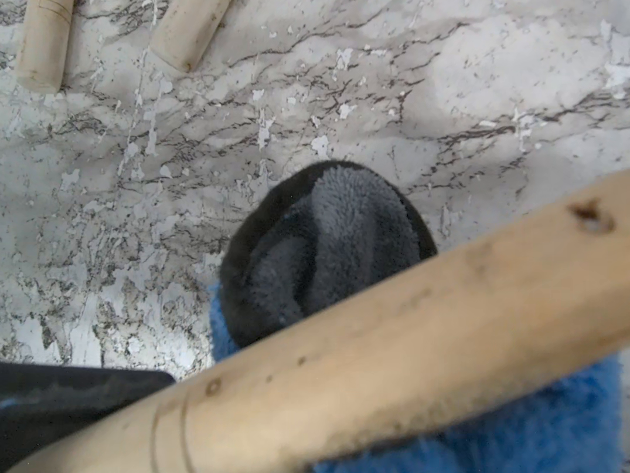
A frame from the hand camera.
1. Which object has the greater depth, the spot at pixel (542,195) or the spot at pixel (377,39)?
spot at pixel (377,39)
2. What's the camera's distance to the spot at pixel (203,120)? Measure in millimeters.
215
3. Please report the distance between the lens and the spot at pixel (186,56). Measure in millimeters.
202
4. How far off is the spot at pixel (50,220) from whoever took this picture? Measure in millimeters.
247
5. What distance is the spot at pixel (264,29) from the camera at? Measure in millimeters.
208
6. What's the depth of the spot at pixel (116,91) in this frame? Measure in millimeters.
241
